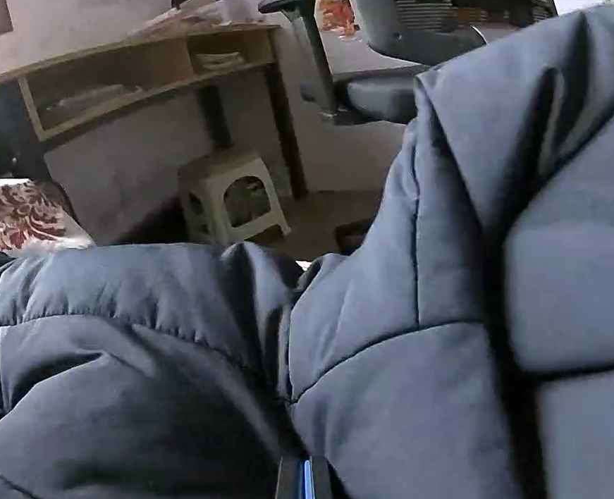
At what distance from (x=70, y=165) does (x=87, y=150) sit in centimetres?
8.0

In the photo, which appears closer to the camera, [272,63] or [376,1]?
[376,1]

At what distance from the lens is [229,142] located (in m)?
1.76

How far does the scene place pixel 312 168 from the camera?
1.72m

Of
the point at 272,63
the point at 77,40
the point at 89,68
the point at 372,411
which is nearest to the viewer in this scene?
the point at 372,411

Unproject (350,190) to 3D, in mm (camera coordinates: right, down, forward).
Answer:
(166, -235, 1693)

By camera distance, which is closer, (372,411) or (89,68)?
(372,411)

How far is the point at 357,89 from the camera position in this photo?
0.71m

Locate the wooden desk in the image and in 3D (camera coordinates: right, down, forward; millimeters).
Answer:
(143, 78), at (-376, -430, 933)

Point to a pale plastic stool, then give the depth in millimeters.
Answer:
(235,198), 1327 millimeters

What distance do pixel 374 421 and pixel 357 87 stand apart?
69.1cm

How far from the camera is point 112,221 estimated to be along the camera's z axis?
127.6cm

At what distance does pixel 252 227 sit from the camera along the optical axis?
4.446 ft

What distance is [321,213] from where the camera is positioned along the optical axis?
1.53 m

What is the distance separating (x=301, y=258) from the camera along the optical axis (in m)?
1.25

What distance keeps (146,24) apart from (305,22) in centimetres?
87.3

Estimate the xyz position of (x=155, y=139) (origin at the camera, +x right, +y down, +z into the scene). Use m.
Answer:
(-0.528, -0.418, 1.461)

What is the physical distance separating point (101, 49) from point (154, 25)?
596 mm

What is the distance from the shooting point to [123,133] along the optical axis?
4.330ft
